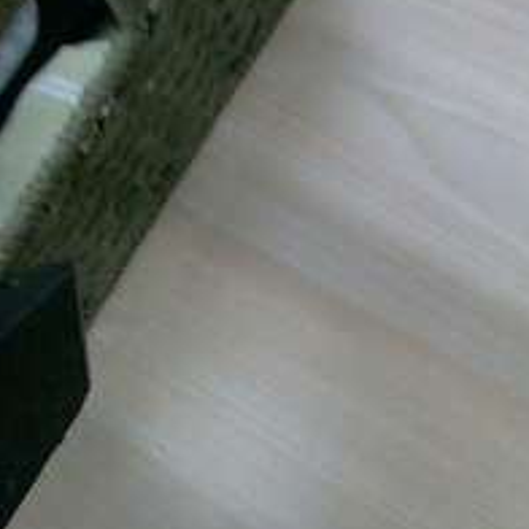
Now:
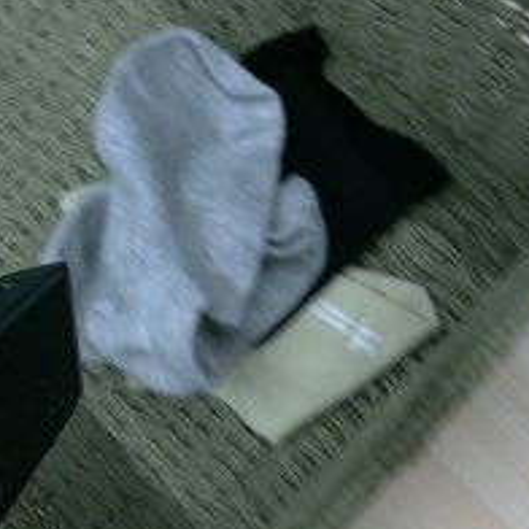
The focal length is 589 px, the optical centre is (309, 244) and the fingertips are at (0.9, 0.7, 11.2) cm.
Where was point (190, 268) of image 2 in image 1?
out of view
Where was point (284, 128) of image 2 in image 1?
out of view
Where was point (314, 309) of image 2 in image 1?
[35, 85]
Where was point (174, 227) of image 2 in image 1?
out of view
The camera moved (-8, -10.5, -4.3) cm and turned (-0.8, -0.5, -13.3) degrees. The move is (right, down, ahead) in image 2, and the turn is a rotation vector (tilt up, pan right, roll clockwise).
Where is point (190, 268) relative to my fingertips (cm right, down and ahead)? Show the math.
Match in image 1: out of view, so can't triangulate
Depth ≈ 20.0 cm
Right of the camera = (x − centre x) × depth / focal length = (190 − 309) × 20.0 / 589 = -4.0 cm
Down from the camera = (y − centre y) × depth / focal length = (268 − 244) × 20.0 / 589 = 0.8 cm
From the fingertips = (right, down, depth) − fingertips = (-4.0, 0.8, 20.0) − (0.9, 0.7, 11.2) = (-4.9, 0.1, 8.8) cm
Between the fingers? no
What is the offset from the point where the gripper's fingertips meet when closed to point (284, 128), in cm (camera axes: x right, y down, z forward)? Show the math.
Match in image 1: out of view, so can't triangulate
Depth ≈ 25.2 cm
Right of the camera = (x − centre x) × depth / focal length = (284 − 309) × 25.2 / 589 = -1.1 cm
Down from the camera = (y − centre y) × depth / focal length = (128 − 244) × 25.2 / 589 = -5.0 cm
From the fingertips = (right, down, depth) − fingertips = (-1.1, -5.0, 25.2) − (0.9, 0.7, 11.2) = (-2.0, -5.7, 14.0) cm
Between the fingers? no
